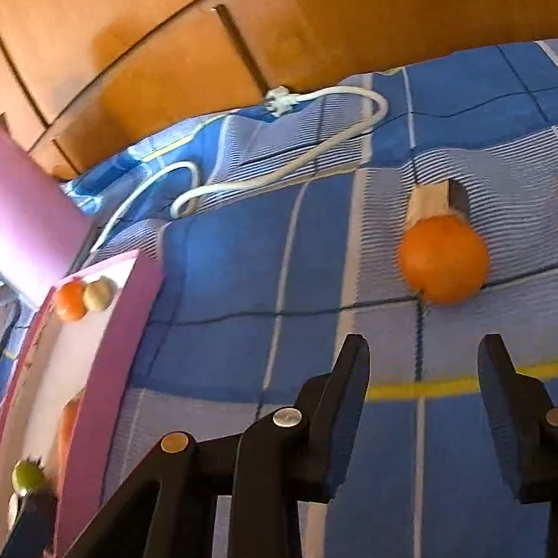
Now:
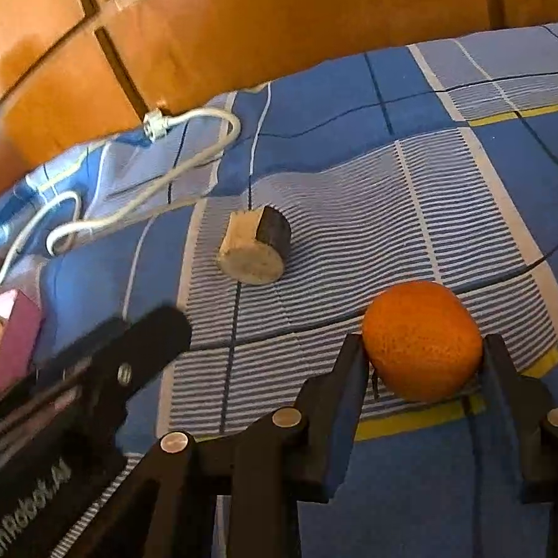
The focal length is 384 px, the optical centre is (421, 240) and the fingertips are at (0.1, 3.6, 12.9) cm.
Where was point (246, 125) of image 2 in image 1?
[394, 104]
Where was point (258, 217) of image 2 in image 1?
[445, 188]
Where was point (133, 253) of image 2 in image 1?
[290, 215]
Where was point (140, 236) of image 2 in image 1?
[296, 199]
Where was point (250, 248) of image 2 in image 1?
[442, 214]
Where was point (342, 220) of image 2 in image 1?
[516, 192]
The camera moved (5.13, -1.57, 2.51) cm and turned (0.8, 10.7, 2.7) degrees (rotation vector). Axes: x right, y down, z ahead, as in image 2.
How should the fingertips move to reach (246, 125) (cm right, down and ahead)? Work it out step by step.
Match in image 1: (394, 104)
Lens distortion: too large to triangulate
Depth by eye ≈ 26.5 cm
Right of the camera ≈ -13.5 cm
Down from the camera ≈ -8.9 cm
Offset = (right, down, depth) - fingertips = (-13.5, -8.9, 26.5) - (0.1, 3.6, 12.9) = (-13.6, -12.5, 13.6) cm
Would closing now pinch that exact spot? no
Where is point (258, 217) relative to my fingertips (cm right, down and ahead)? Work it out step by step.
Match in image 1: (445, 188)
Lens distortion: too large to triangulate
Depth by eye ≈ 16.2 cm
Right of the camera ≈ -7.4 cm
Down from the camera ≈ -1.0 cm
Offset = (right, down, depth) - fingertips = (-7.4, -1.0, 16.2) - (0.1, 3.6, 12.9) = (-7.5, -4.6, 3.3) cm
Would closing now pinch that exact spot? no
